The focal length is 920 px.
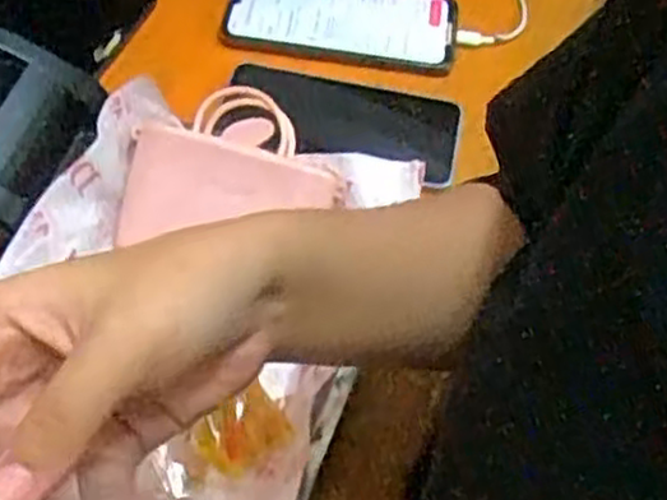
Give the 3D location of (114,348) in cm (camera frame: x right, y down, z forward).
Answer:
(-5.9, 2.6, 25.2)

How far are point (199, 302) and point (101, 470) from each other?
0.185 ft

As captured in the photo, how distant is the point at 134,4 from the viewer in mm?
693

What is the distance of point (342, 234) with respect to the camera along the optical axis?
0.338m

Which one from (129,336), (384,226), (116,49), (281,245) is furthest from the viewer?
(116,49)

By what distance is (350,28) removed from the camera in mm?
691

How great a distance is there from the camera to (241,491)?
19.40 inches

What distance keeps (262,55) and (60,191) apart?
0.217 meters

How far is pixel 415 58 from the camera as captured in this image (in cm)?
68.3

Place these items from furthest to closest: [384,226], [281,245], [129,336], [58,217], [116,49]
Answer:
[116,49] → [58,217] → [384,226] → [281,245] → [129,336]

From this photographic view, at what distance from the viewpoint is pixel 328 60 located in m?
0.674

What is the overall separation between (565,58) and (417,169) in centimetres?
16.5

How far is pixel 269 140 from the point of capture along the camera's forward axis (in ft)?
1.860

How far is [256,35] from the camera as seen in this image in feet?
2.248

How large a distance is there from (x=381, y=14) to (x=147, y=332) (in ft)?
1.625

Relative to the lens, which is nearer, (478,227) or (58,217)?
(478,227)

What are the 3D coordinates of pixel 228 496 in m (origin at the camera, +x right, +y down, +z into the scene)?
(-0.055, 0.129, 0.498)

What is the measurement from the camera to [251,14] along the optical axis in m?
0.687

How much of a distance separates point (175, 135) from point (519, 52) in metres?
0.290

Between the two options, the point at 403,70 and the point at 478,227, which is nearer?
the point at 478,227

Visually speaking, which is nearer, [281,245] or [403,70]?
[281,245]

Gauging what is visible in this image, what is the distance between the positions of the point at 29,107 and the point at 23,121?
1.0cm

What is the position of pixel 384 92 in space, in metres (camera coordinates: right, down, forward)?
(0.037, -0.113, 0.655)
